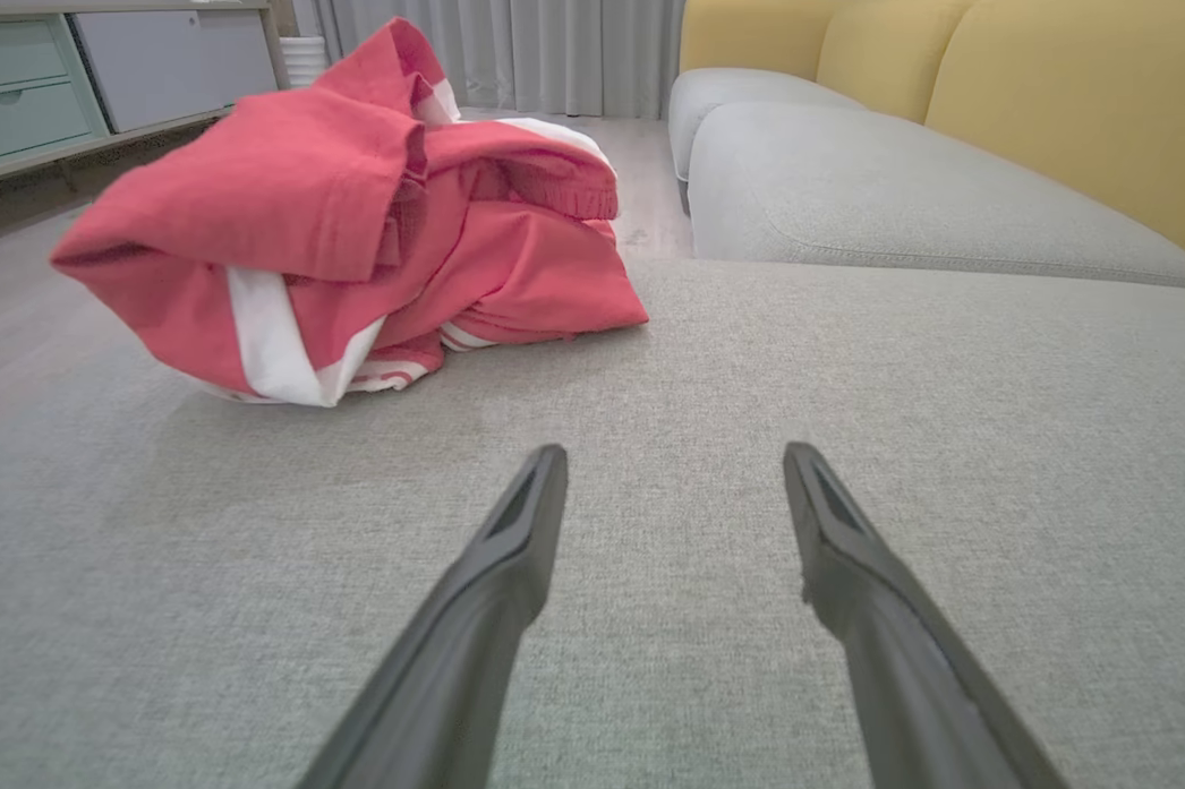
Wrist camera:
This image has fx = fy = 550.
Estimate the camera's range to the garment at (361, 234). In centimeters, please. 19.0 cm
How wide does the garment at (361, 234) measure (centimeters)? 11.8 cm
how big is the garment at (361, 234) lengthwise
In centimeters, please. 19.4 cm
